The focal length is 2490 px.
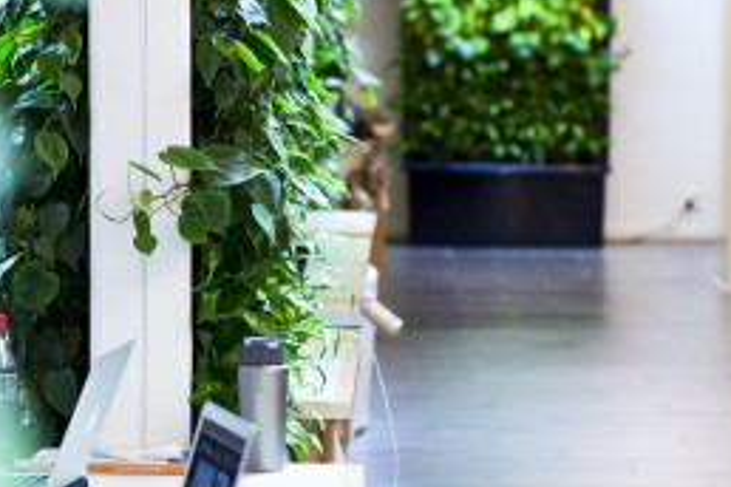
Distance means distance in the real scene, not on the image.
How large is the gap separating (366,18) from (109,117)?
12765mm

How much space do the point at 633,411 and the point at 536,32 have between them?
295 inches

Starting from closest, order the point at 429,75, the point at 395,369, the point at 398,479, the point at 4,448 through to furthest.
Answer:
1. the point at 4,448
2. the point at 398,479
3. the point at 395,369
4. the point at 429,75

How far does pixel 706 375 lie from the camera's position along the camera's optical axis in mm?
11524

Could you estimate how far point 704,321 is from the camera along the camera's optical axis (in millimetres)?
13439

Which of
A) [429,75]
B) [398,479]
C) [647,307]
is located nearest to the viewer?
[398,479]

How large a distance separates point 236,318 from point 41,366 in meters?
0.45

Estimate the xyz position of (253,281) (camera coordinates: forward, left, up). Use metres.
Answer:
(5.40, 0.24, -0.08)

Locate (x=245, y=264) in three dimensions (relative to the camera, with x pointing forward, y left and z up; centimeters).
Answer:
(540, 26, -5)

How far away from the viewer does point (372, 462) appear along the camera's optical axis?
9.33 m

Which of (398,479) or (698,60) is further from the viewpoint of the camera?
(698,60)

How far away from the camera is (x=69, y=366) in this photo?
216 inches

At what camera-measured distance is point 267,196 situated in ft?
17.6

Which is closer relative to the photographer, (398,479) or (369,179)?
(398,479)

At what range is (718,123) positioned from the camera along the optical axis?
59.3ft

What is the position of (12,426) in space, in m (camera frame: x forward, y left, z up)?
(5.47, 0.78, -0.40)

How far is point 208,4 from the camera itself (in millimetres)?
5365

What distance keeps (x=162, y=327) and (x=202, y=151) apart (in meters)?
0.38

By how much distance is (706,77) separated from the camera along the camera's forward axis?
59.3 feet

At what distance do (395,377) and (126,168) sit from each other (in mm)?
6108

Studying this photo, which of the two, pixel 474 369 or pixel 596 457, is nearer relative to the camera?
pixel 596 457

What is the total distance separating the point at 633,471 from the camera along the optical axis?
30.0 ft

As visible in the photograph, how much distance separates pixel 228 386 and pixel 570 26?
12573 mm
